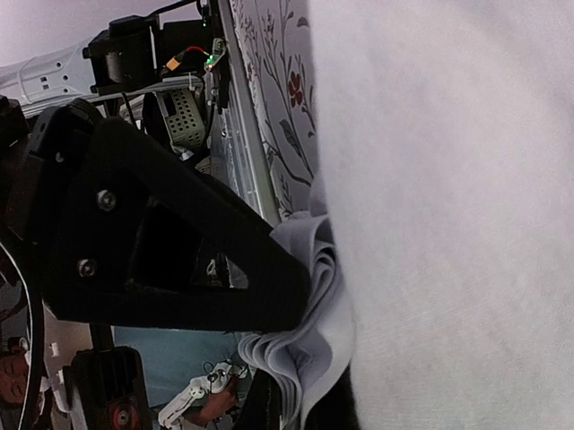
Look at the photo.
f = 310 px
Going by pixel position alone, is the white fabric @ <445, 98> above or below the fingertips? In the picture, the white fabric @ <445, 98> is above the fingertips.
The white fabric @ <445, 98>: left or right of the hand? I'd say right.
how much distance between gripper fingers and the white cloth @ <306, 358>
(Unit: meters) 0.018 m in a straight line.
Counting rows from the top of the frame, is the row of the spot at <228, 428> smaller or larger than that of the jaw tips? The row number is larger for the spot at <228, 428>.
